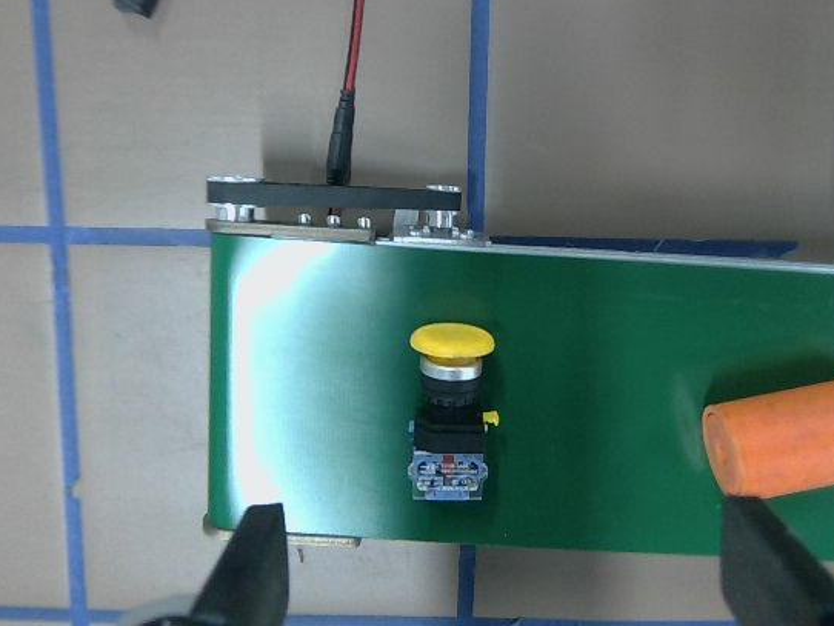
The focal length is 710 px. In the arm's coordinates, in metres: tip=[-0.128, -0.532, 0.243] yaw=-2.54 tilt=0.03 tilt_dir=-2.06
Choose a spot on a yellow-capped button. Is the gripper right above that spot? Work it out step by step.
Yellow-capped button: at (436, 340)
Spot straight below the gripper: (463, 344)
Offset right in the picture ≈ -0.013 m
Offset up in the picture ≈ 0.002 m
Picture right, in the arm's axes = (cos(yaw), sin(yaw)) = (cos(-2.54), sin(-2.54)) = (-0.824, -0.566)
Picture up, in the arm's axes = (-sin(yaw), cos(yaw)) = (0.566, -0.824)
Move = offset right * picture right + offset up * picture up = -0.013 * (-0.824, -0.566) + 0.002 * (0.566, -0.824) = (0.012, 0.006) m
Goal = tip + move = (-0.128, -0.532) + (0.012, 0.006) = (-0.116, -0.526) m
Distance to move = sqrt(0.012^2 + 0.006^2) = 0.013 m
Lined up (within 0.02 m)? 0.013 < 0.02, so yes
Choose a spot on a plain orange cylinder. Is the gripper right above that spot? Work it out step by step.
Plain orange cylinder: at (823, 434)
Spot straight below the gripper: (463, 344)
Offset right in the picture ≈ 0.165 m
Offset up in the picture ≈ -0.043 m
Picture right, in the arm's axes = (cos(yaw), sin(yaw)) = (cos(-2.54), sin(-2.54)) = (-0.824, -0.566)
Picture up, in the arm's axes = (-sin(yaw), cos(yaw)) = (0.566, -0.824)
Move = offset right * picture right + offset up * picture up = 0.165 * (-0.824, -0.566) + (-0.043) * (0.566, -0.824) = (-0.160, -0.058) m
Goal = tip + move = (-0.128, -0.532) + (-0.160, -0.058) = (-0.288, -0.590) m
Distance to move = sqrt((-0.160)^2 + (-0.058)^2) = 0.170 m
Lined up (within 0.02 m)? 0.170 >= 0.02, so no
